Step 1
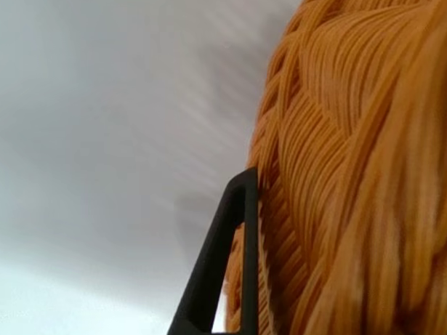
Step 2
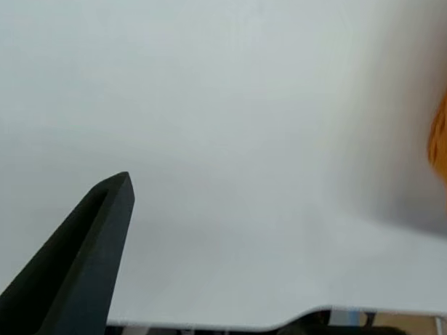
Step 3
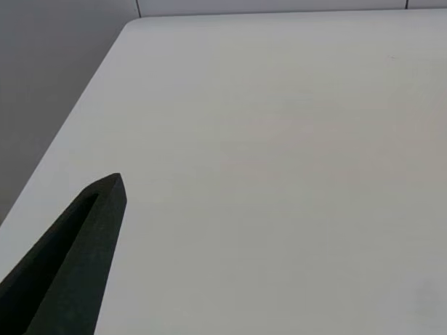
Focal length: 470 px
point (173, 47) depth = 0.656 m
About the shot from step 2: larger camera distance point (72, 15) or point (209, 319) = point (209, 319)
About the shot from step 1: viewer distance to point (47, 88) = 0.164 m
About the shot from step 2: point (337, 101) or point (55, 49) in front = point (55, 49)
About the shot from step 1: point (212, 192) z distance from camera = 0.208 m
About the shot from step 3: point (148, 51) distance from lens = 0.654 m
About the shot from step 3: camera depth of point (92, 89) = 0.583 m
